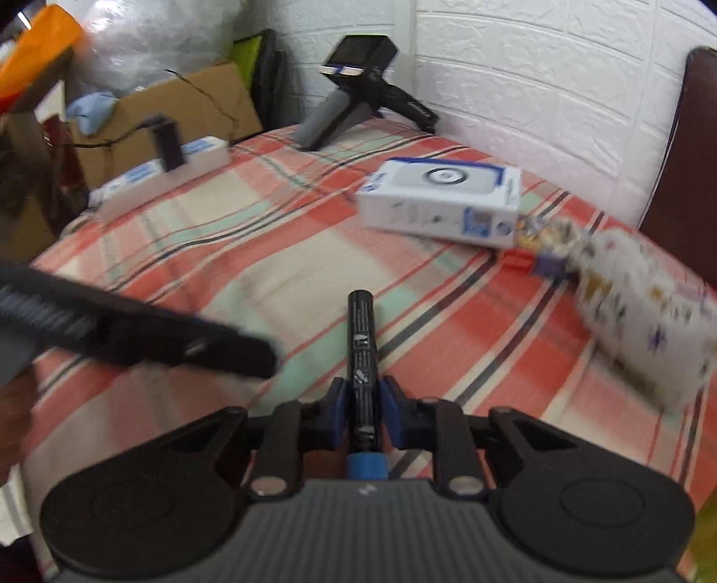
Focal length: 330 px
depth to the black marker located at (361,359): 5.7 in
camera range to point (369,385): 5.3 in
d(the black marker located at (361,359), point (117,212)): 13.7 in
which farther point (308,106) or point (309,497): Point (308,106)
